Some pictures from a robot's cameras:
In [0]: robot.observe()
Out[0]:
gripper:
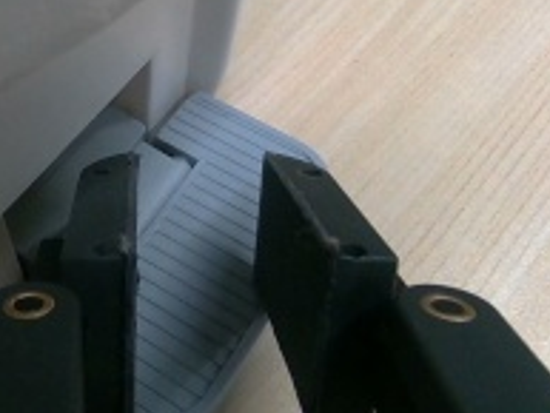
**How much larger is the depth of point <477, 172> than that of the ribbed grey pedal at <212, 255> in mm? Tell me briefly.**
Close to 48 millimetres.

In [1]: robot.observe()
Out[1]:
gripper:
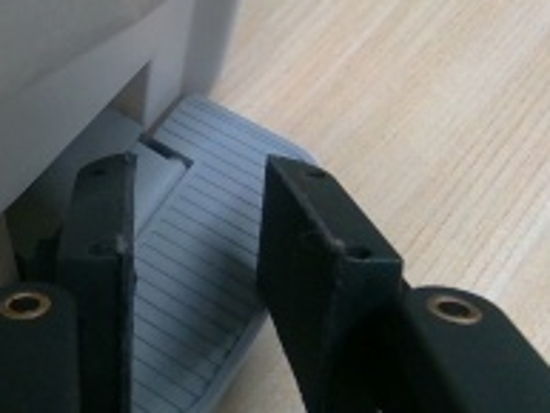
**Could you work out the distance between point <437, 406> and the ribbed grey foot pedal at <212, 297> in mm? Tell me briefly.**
Best guess: 45 millimetres.

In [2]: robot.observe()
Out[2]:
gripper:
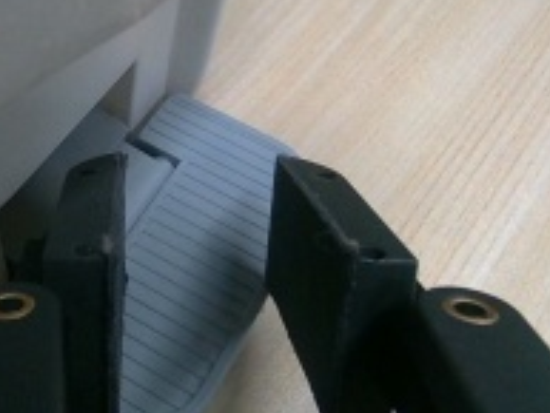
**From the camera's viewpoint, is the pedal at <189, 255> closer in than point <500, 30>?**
Yes

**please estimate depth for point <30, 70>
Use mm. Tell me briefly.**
43 millimetres or so.

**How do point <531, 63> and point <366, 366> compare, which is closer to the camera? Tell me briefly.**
Going with point <366, 366>.

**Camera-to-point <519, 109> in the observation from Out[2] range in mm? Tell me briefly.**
174 millimetres or so.

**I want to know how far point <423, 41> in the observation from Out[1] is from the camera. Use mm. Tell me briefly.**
About 180 millimetres.

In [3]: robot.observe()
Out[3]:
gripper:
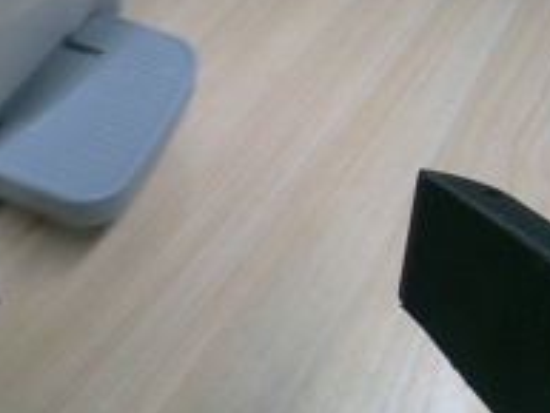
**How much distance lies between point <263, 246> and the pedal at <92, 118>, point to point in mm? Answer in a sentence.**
I'd say 62 millimetres.

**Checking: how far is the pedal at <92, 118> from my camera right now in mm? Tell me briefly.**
157 millimetres, roughly.

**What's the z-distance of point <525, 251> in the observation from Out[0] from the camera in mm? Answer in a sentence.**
It's 141 millimetres away.

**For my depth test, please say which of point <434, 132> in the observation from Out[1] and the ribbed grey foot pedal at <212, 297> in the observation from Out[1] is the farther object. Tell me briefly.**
Farther: point <434, 132> in the observation from Out[1]

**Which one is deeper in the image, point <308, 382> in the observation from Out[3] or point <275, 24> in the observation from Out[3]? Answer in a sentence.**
It's point <275, 24> in the observation from Out[3].

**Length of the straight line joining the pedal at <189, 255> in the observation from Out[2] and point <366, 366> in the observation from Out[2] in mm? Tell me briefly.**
Just about 36 millimetres.

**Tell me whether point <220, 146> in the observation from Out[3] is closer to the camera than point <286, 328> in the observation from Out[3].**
No

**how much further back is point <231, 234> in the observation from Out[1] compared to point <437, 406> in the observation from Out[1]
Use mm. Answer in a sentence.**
I'd say 45 millimetres.

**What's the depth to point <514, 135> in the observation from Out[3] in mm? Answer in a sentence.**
That's 236 millimetres.

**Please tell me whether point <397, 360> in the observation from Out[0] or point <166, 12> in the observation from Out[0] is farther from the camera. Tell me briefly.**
point <166, 12> in the observation from Out[0]

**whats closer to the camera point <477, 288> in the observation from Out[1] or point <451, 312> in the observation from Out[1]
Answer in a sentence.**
Point <451, 312> in the observation from Out[1] is nearer the lens.

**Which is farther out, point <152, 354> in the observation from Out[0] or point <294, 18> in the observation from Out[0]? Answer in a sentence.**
Point <294, 18> in the observation from Out[0] is more distant.

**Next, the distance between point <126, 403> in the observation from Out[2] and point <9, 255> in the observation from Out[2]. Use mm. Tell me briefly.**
Roughly 31 millimetres.

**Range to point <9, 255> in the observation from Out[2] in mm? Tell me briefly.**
About 96 millimetres.

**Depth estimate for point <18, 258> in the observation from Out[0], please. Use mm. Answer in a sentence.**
The camera is 91 millimetres from point <18, 258> in the observation from Out[0].

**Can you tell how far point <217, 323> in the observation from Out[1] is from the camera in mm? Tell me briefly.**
Maybe 97 millimetres.

